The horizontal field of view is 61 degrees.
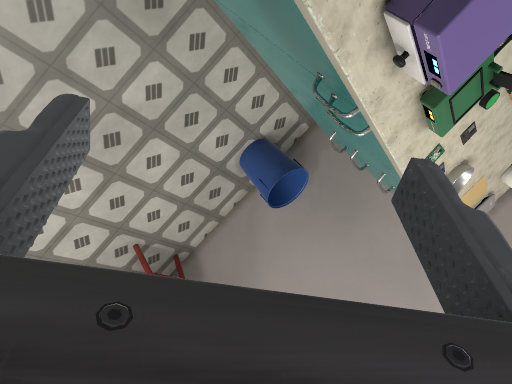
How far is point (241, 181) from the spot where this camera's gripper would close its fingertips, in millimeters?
2067

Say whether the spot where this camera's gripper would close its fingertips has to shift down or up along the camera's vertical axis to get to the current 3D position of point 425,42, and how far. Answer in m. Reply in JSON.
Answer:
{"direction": "up", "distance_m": 0.175}

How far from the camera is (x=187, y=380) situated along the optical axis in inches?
2.07

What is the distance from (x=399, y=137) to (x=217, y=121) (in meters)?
1.103

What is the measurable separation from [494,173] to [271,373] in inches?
62.87

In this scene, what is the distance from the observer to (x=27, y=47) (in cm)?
120.5

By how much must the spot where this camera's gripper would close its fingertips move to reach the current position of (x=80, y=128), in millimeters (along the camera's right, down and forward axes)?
(-54, -6, -18)

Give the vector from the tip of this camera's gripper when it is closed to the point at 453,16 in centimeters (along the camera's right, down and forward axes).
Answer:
(23.2, -19.1, 35.2)

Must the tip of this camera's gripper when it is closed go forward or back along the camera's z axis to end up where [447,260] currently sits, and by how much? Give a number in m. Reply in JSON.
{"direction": "back", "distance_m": 0.030}

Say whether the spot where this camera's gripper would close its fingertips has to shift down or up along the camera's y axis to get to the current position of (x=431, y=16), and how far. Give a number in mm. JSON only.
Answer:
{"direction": "up", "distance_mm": 197}

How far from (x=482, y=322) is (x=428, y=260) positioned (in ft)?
0.204

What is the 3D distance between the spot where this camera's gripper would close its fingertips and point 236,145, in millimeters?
1868

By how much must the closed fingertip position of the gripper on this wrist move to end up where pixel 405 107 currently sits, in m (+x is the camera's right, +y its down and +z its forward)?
(0.270, -0.138, 0.622)

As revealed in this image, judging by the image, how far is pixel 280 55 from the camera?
114.7 centimetres

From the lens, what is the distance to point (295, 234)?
2.112 metres

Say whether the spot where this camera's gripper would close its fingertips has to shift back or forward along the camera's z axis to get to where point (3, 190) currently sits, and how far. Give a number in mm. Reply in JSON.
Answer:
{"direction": "back", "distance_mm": 58}

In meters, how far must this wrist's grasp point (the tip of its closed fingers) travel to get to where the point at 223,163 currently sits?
1.896

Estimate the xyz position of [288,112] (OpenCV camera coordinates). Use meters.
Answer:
(0.156, -0.382, 2.071)

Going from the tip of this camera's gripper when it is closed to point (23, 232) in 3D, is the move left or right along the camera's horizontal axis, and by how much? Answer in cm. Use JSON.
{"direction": "left", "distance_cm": 5.3}

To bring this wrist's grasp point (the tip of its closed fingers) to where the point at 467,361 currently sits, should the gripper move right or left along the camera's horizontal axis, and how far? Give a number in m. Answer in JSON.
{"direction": "right", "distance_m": 0.032}
